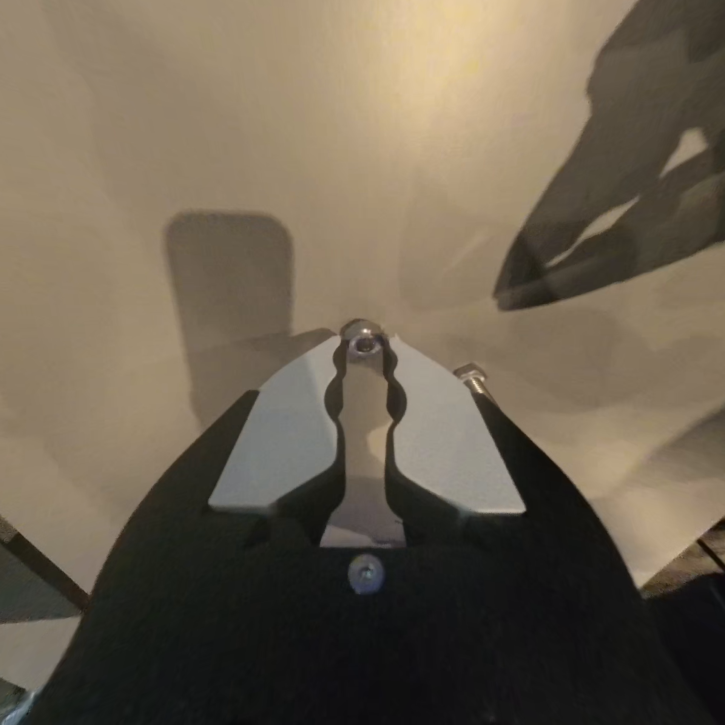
(1) I'd like to know the distance between pixel 431,159 and pixel 101,42. In inches, please.
Solution: 4.2 inches
(2) For this image, determine the depth of pixel 593,126. In inches, please.
Solution: 4.4 inches
(3) How far is pixel 101,42 from me, looking through this camera in inches?
Solution: 3.5 inches
(4) Let me know the depth of pixel 369,81. In inches, please.
Solution: 3.9 inches
(5) For this image, is pixel 431,159 less than 1.8 inches away from the camera?
Solution: no
